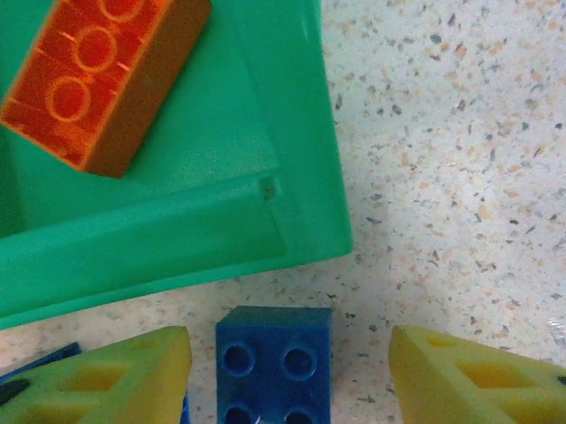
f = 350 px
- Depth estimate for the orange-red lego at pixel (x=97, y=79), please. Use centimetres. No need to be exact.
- Its depth is about 10 centimetres.
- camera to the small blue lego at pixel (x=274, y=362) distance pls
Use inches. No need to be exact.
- Close to 4 inches.
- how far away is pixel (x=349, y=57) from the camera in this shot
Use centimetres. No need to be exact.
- The camera is 11 centimetres from pixel (x=349, y=57).
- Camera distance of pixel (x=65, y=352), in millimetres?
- Approximately 117 millimetres.
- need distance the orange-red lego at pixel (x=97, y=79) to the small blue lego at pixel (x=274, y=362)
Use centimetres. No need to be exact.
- Straight line: 9 centimetres.
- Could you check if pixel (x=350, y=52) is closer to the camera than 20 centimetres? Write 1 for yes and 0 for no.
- 1
